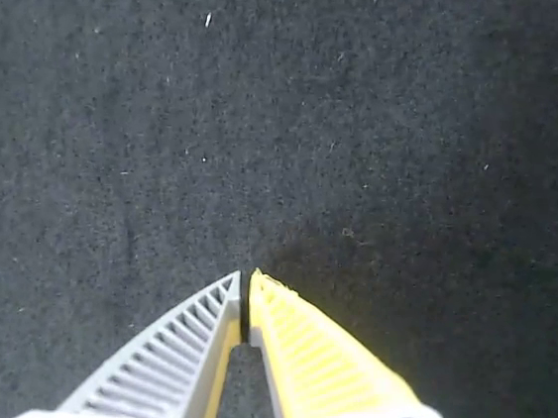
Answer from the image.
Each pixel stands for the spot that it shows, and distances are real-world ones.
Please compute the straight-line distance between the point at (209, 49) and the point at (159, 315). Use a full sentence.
The straight-line distance between the point at (209, 49) and the point at (159, 315) is 3.5 inches.
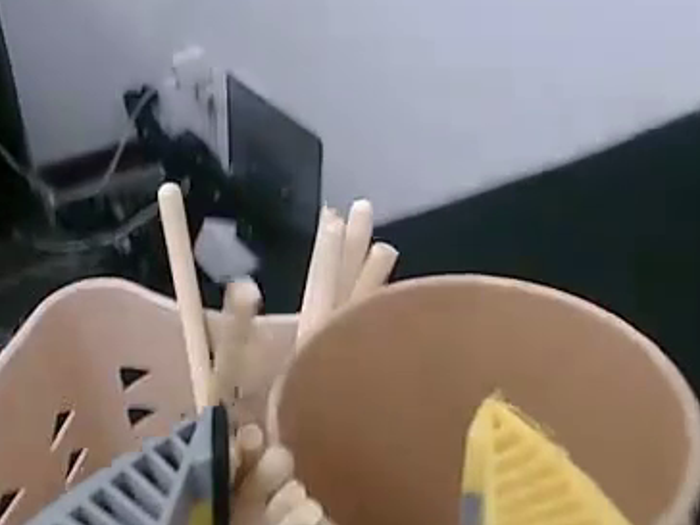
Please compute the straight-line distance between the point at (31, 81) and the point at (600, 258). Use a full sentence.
The straight-line distance between the point at (31, 81) and the point at (600, 258) is 53.8 inches.
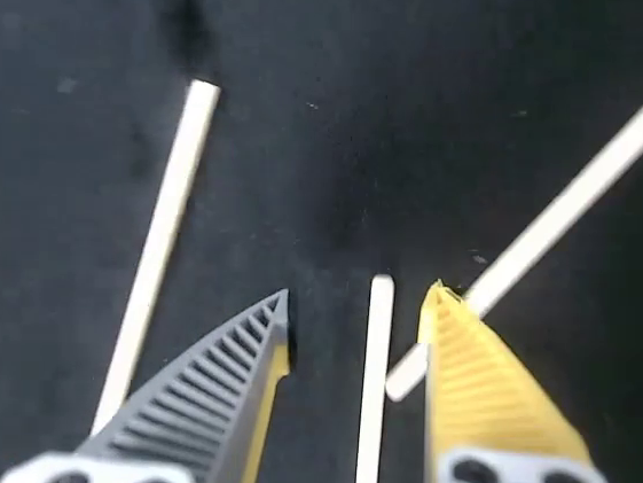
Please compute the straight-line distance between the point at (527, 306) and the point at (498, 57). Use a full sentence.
The straight-line distance between the point at (527, 306) and the point at (498, 57) is 2.4 inches.
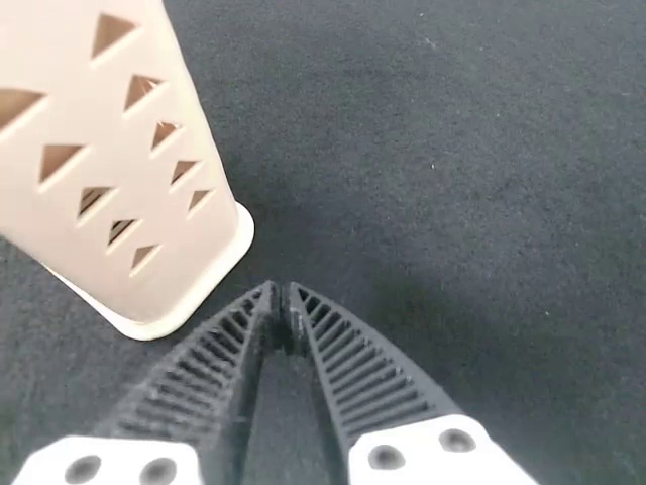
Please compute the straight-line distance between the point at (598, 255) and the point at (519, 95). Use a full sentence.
The straight-line distance between the point at (598, 255) and the point at (519, 95) is 3.5 inches.
